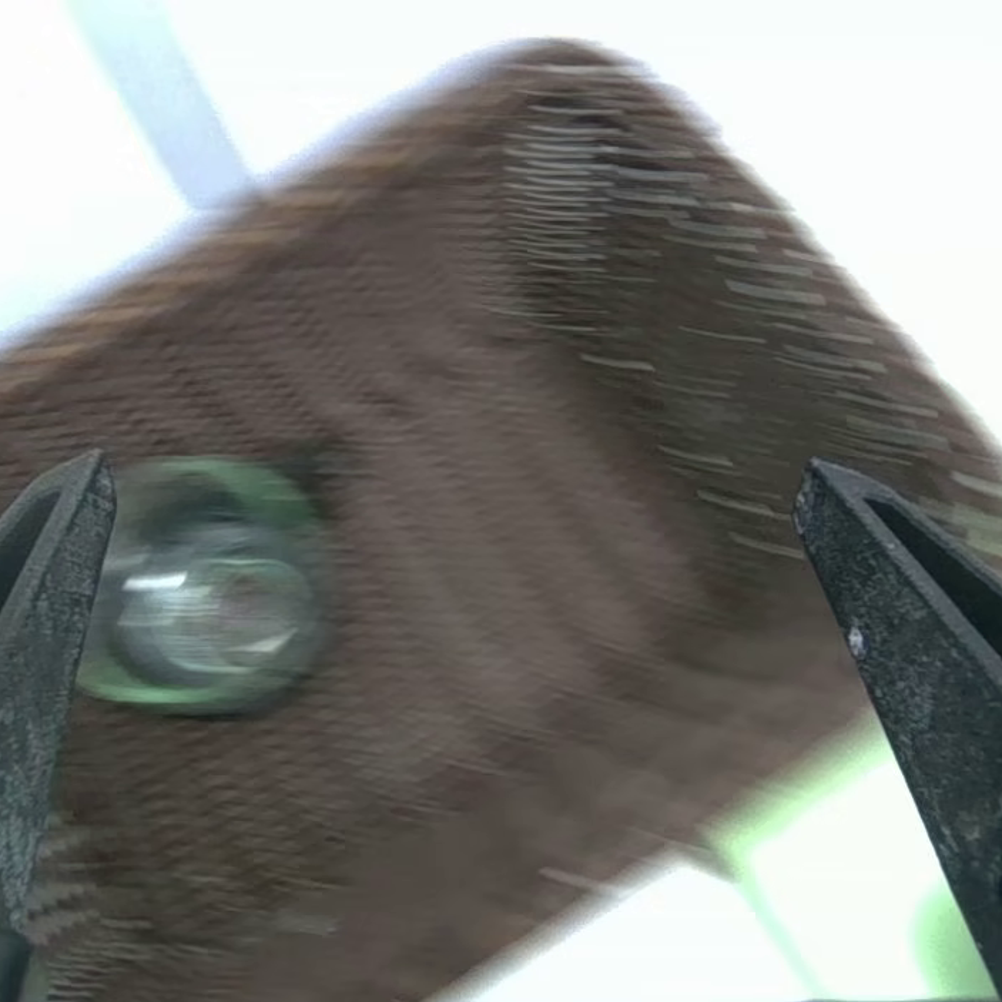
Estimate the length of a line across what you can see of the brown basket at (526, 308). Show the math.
Real size ≈ 19.1 cm
Edges: (175, 257), (566, 905)
Size in pixels = √((566 − 175)² + (905 − 257)²) = 757 px
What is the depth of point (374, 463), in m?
0.329
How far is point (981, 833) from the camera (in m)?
0.085
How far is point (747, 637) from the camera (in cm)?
26.8
